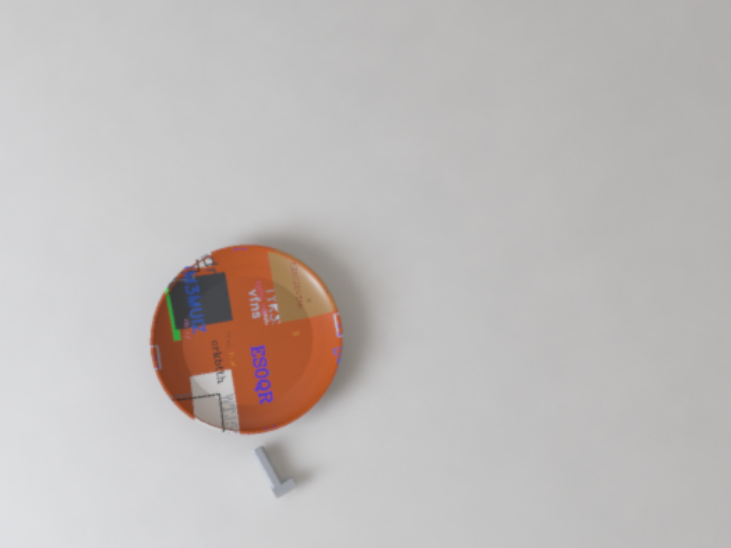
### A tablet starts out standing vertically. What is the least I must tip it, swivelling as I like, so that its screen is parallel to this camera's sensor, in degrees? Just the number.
76

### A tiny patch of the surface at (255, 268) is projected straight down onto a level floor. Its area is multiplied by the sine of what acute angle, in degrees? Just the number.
68

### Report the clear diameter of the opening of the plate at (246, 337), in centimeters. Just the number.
13.6

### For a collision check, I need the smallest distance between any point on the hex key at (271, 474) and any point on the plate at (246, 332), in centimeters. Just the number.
1.1

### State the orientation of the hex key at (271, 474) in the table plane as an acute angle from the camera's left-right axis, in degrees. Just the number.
60

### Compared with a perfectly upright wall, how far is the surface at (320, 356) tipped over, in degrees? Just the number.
68

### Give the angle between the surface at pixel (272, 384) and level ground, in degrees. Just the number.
0

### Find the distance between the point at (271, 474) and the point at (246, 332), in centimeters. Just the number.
10.5

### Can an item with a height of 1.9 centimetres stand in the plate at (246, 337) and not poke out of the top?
nope

